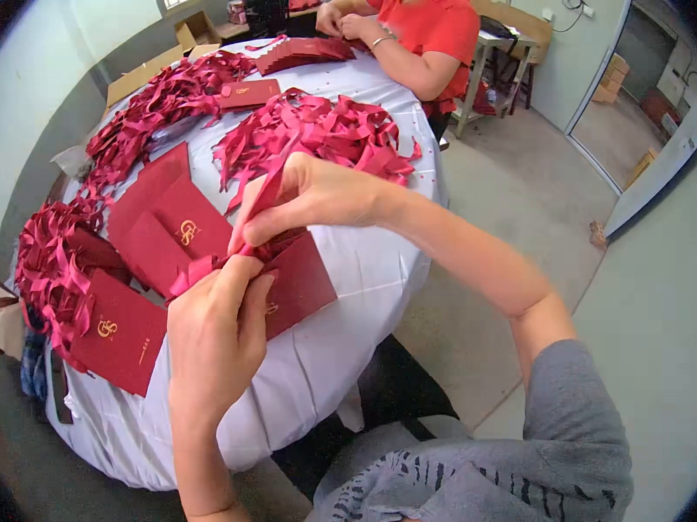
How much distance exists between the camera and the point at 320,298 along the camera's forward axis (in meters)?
0.301

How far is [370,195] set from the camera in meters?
0.190

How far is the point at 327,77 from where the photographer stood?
55.5cm

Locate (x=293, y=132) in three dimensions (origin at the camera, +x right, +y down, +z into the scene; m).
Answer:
(-0.086, -0.202, 0.381)

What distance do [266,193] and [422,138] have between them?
1.226 feet

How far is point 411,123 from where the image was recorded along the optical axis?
45.5cm

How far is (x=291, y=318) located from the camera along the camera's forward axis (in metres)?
0.298

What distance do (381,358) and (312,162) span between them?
1.521ft

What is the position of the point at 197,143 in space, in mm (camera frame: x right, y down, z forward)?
(-334, -261, 485)

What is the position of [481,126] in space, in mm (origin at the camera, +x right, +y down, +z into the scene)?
(1356, -1388, 2251)

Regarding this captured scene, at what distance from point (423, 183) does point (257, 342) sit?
33.0 centimetres

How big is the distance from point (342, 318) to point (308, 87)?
0.531 m

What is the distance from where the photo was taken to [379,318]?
1.019 feet

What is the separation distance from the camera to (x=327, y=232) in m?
0.357

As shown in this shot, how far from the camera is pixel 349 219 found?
0.641ft

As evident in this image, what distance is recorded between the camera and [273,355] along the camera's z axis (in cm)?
28.9
